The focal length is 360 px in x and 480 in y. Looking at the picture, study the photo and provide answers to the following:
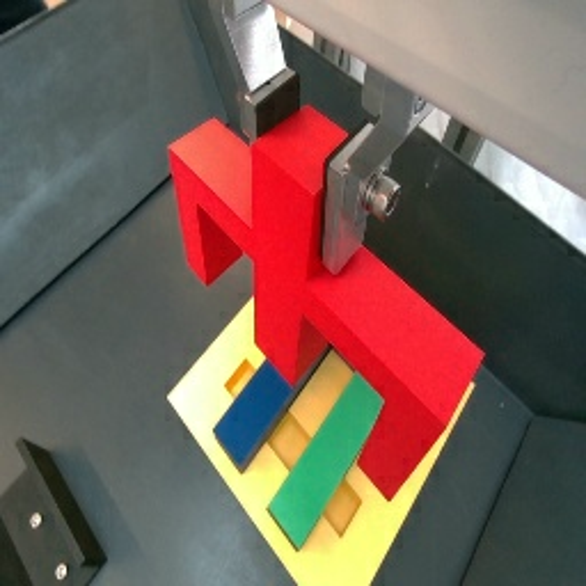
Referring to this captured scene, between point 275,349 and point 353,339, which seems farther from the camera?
point 275,349

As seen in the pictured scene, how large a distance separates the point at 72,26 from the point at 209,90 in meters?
0.191

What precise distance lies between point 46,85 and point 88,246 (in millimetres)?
161

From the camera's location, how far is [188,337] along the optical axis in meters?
0.453

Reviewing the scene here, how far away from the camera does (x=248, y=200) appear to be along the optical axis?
16.4cm

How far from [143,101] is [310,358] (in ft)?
1.509

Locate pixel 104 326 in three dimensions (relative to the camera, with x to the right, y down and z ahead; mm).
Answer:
(-235, 32, 457)

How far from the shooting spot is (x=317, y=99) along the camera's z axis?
467 mm

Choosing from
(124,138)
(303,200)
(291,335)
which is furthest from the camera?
(124,138)

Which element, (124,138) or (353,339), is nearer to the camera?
(353,339)

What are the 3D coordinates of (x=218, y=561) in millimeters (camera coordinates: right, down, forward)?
(-69, 205, 360)

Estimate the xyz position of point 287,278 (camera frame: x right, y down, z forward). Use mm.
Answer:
(0, -5, 151)

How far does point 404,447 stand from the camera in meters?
0.143

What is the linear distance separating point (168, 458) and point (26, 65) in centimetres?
41.0

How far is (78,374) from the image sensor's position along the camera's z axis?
43.2cm

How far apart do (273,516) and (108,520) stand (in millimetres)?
189

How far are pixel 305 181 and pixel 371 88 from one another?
0.030 meters

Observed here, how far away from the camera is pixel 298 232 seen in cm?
13.2

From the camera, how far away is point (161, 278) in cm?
48.5

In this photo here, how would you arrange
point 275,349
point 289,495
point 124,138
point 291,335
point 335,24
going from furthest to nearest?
point 124,138 → point 289,495 → point 275,349 → point 291,335 → point 335,24

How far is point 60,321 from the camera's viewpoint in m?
0.458

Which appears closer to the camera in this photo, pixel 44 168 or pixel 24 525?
pixel 24 525

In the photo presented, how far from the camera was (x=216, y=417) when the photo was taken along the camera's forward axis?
36.2cm
